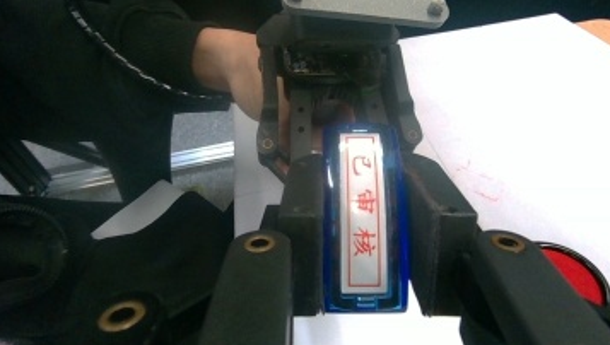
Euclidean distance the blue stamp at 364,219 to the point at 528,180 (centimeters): 29.9
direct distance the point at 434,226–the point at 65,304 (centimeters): 33.2
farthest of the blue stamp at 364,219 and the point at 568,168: point at 568,168
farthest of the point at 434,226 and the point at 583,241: point at 583,241
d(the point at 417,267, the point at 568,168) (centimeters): 32.5
